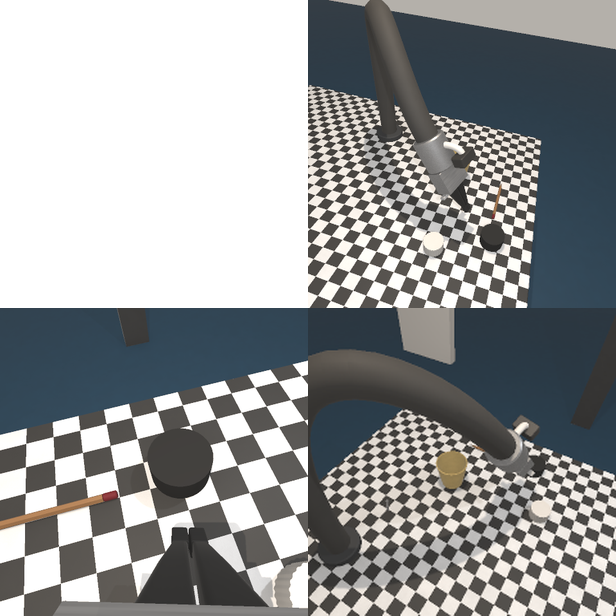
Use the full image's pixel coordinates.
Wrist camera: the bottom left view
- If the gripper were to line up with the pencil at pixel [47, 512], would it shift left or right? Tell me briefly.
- Left, judging by the image.
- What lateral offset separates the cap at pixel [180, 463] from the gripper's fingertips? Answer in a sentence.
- That's 0.2 centimeters to the left.
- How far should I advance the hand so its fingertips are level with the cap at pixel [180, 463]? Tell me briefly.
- Estimated 7.2 centimeters.
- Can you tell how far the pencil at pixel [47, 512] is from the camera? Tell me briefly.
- 21.2 centimeters.
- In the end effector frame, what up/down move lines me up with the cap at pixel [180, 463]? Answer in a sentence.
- The cap at pixel [180, 463] is 3.1 centimeters up.
